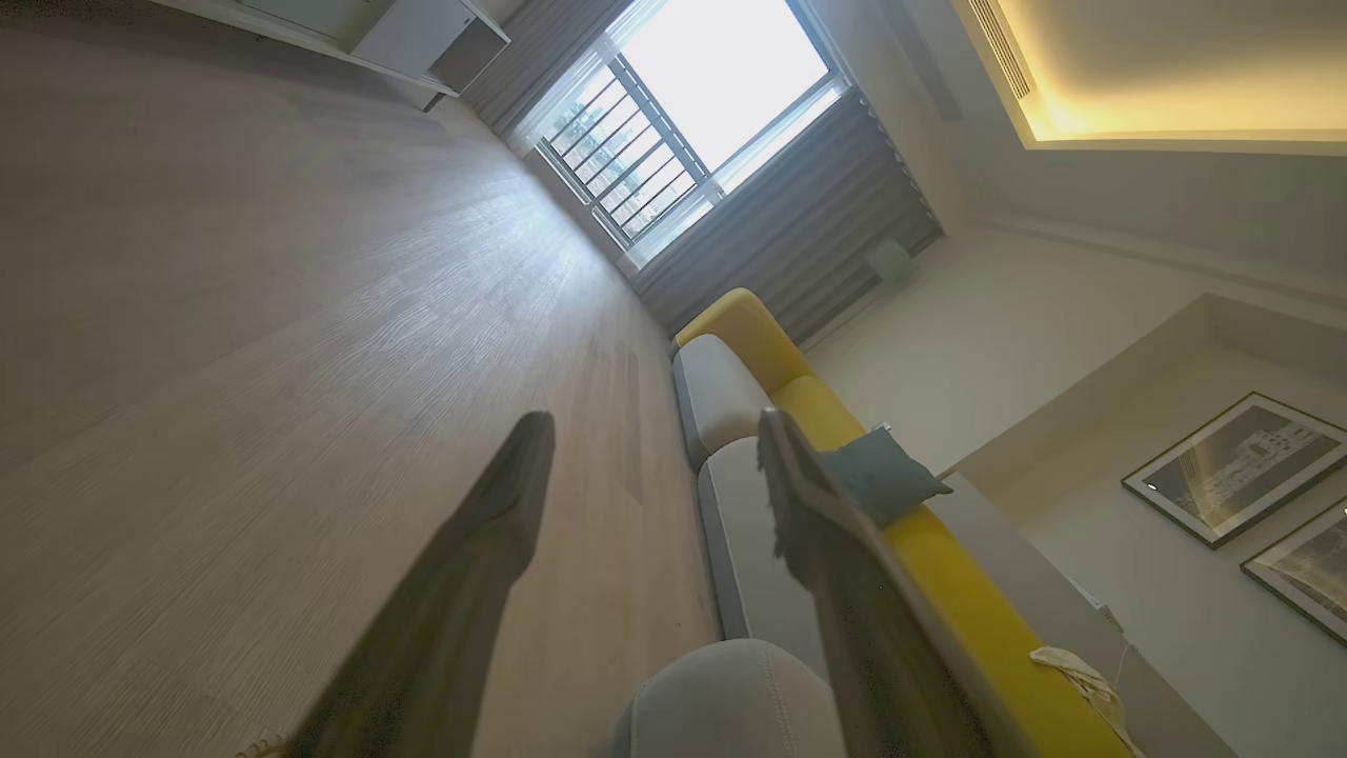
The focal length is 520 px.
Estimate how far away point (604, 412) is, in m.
1.75
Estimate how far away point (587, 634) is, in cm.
96.2
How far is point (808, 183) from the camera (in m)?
3.65
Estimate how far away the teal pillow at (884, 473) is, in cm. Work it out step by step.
Actual size: about 35.9 cm
Edge pixels: (856, 440), (915, 509)
Size in pixels = sqrt((915 - 856)^2 + (509 - 440)^2) = 91 px
Depth = focal length * actual size / size in pixels = 520 * 35.9 / 91 = 205.1 cm
